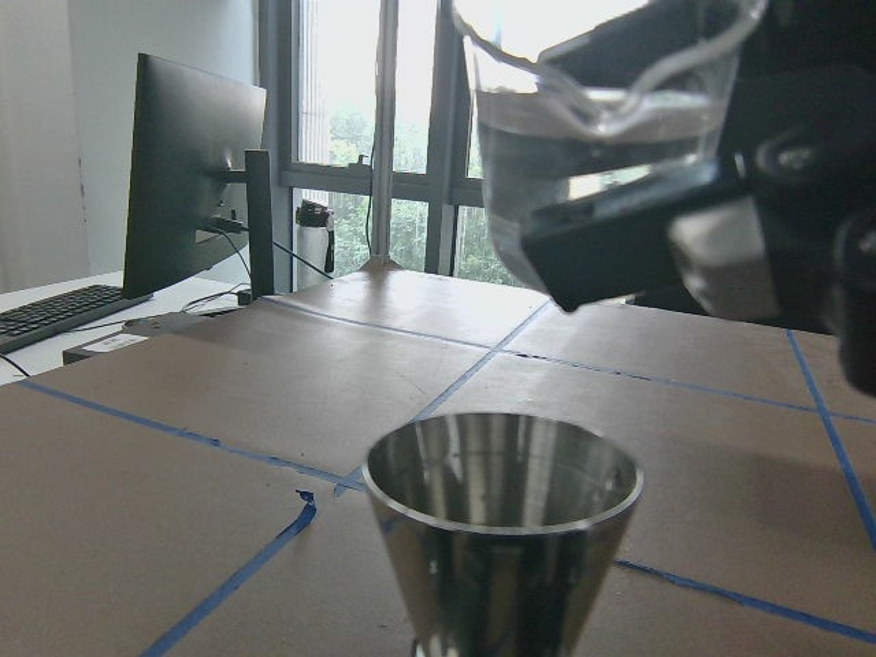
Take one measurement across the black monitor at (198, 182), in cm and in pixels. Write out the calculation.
Physical size: about 31.4 cm
Endpoints: (198, 70), (198, 273)
Size in pixels = 273 - 70 = 203 px
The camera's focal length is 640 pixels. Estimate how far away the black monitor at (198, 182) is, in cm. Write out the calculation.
Distance = focal length * physical size / size in pixels = 640 * 31.4 / 203 = 99.0 cm
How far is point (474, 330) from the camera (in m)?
0.959
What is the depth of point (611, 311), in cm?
113.8
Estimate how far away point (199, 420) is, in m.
0.610
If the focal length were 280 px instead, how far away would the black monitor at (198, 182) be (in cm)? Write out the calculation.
Distance = focal length * physical size / size in pixels = 280 * 31.4 / 203 = 43.3 cm
